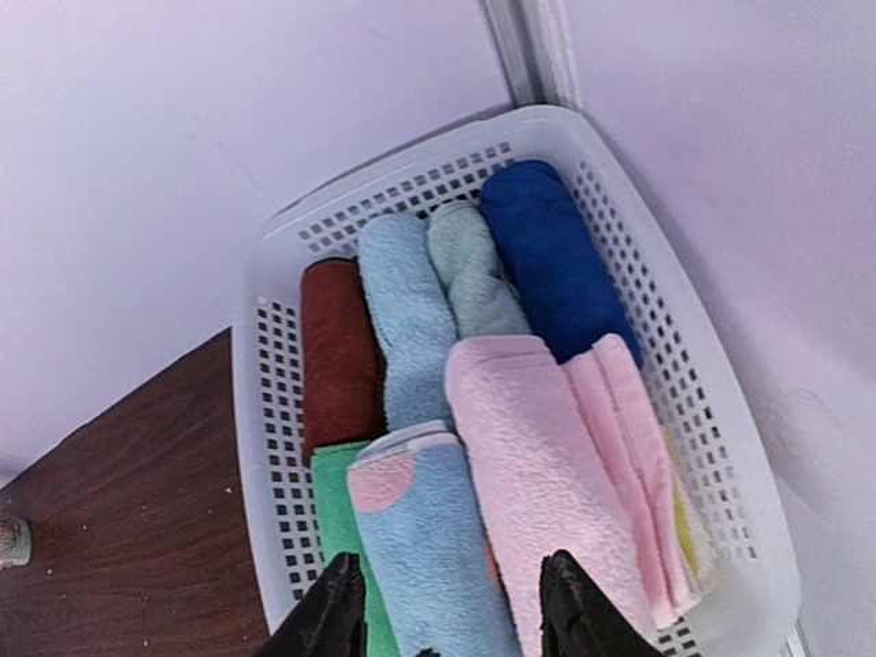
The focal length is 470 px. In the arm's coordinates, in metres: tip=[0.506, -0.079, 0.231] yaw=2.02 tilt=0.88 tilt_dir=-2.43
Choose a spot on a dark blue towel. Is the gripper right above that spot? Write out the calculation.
Dark blue towel: at (570, 301)
Going straight down, the gripper lands at: (524, 548)
Error right in the picture: about 0.028 m
Error up in the picture: about 0.131 m
Picture right, in the arm's axes = (cos(yaw), sin(yaw)) = (cos(2.02), sin(2.02)) = (-0.434, 0.901)
Picture up, in the arm's axes = (-sin(yaw), cos(yaw)) = (-0.901, -0.434)
Move = error right * picture right + error up * picture up = 0.028 * (-0.434, 0.901) + 0.131 * (-0.901, -0.434) = (-0.130, -0.032) m
New position = tip + move = (0.506, -0.079) + (-0.130, -0.032) = (0.376, -0.111) m
Length of the move = sqrt((-0.130)^2 + (-0.032)^2) = 0.134 m
Lined up (within 0.02 m)? 0.134 >= 0.02, so no
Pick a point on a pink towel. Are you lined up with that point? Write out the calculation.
Pink towel: at (542, 485)
Going straight down, the gripper lands at: (524, 548)
Error right in the picture: about 0.009 m
Error up in the picture: about 0.026 m
Picture right, in the arm's axes = (cos(yaw), sin(yaw)) = (cos(2.02), sin(2.02)) = (-0.434, 0.901)
Picture up, in the arm's axes = (-sin(yaw), cos(yaw)) = (-0.901, -0.434)
Move = error right * picture right + error up * picture up = 0.009 * (-0.434, 0.901) + 0.026 * (-0.901, -0.434) = (-0.027, -0.003) m
New position = tip + move = (0.506, -0.079) + (-0.027, -0.003) = (0.479, -0.082) m
Length of the move = sqrt((-0.027)^2 + (-0.003)^2) = 0.027 m
Lined up (within 0.02 m)? 0.027 >= 0.02, so no
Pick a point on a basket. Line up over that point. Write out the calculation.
Basket: at (743, 619)
Going straight down, the gripper lands at: (524, 548)
Error right in the picture: about 0.099 m
Error up in the picture: about -0.050 m
Picture right, in the arm's axes = (cos(yaw), sin(yaw)) = (cos(2.02), sin(2.02)) = (-0.434, 0.901)
Picture up, in the arm's axes = (-sin(yaw), cos(yaw)) = (-0.901, -0.434)
Move = error right * picture right + error up * picture up = 0.099 * (-0.434, 0.901) + (-0.050) * (-0.901, -0.434) = (0.002, 0.111) m
New position = tip + move = (0.506, -0.079) + (0.002, 0.111) = (0.508, 0.032) m
Length of the move = sqrt(0.002^2 + 0.111^2) = 0.111 m
Lined up before the move (within 0.02 m)? 0.111 >= 0.02, so no
